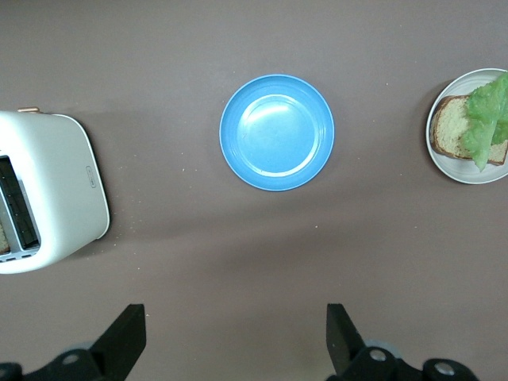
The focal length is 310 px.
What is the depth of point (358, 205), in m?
0.582
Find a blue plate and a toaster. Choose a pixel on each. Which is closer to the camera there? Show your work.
Blue plate: pixel (275, 134), depth ≈ 54.7 cm
Toaster: pixel (53, 202), depth ≈ 42.1 cm
Compare the depths: 42.1 < 54.7
Closer: toaster
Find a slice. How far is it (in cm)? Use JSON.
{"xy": [450, 123], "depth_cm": 53.6}
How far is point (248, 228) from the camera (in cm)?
58.7
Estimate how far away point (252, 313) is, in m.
0.619
